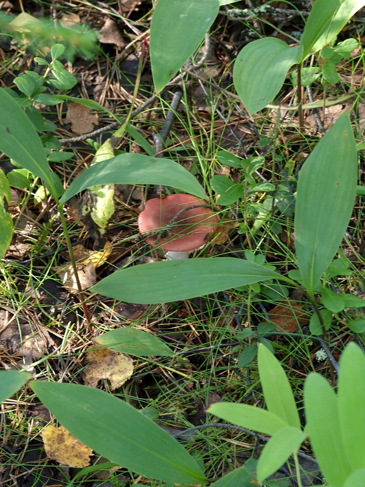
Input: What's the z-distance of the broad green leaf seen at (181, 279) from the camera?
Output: roughly 18 inches
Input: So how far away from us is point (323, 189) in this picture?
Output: roughly 18 inches
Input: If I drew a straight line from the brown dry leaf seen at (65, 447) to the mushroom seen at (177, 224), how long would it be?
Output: roughly 8 inches
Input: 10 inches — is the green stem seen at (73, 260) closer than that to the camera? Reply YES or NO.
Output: NO
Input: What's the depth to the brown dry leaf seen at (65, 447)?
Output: roughly 20 inches
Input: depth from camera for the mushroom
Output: roughly 22 inches
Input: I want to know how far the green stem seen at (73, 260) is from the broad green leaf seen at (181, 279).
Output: roughly 4 inches
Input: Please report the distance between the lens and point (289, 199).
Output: roughly 22 inches
